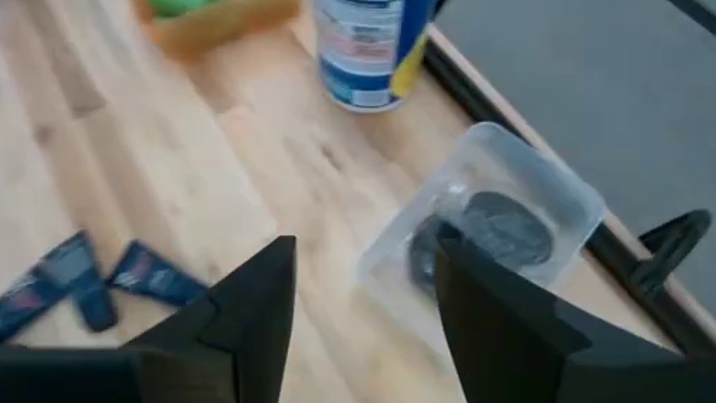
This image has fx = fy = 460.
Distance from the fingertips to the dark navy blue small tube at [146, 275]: 357 mm.
